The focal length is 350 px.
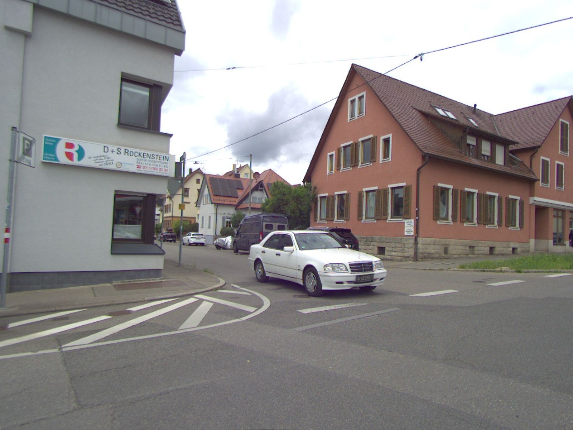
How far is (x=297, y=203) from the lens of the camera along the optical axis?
27.2 m

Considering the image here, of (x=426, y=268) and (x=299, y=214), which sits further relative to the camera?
(x=299, y=214)

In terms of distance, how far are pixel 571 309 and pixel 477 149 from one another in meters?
14.3

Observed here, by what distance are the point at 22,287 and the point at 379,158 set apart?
15.6 meters

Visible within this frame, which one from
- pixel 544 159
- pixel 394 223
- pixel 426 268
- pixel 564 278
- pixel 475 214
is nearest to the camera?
pixel 564 278

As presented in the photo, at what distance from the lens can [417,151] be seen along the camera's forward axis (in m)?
16.3

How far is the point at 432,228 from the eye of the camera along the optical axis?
54.7 feet

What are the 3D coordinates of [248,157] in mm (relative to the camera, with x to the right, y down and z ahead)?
(-3568, -5220, 32985)

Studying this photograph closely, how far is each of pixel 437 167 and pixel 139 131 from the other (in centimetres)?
1347

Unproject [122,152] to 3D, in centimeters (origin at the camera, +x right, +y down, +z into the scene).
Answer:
(-426, -157, 897)

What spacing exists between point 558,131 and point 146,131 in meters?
25.5

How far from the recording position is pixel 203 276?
10.3 metres

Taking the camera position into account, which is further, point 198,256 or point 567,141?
point 567,141

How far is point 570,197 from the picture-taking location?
79.8 feet

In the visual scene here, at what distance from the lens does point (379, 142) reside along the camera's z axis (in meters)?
18.5

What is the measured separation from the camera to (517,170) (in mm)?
20566

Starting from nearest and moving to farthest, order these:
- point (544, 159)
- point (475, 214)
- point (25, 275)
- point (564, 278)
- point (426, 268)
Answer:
point (25, 275) → point (564, 278) → point (426, 268) → point (475, 214) → point (544, 159)

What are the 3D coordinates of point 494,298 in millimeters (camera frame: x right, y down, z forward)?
(4172, 1617, 7310)

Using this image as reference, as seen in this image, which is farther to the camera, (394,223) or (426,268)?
(394,223)

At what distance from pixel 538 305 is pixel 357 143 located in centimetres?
1435

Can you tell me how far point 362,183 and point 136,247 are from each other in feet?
43.1

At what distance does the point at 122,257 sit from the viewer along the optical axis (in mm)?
9062

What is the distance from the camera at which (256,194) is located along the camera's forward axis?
4638 cm
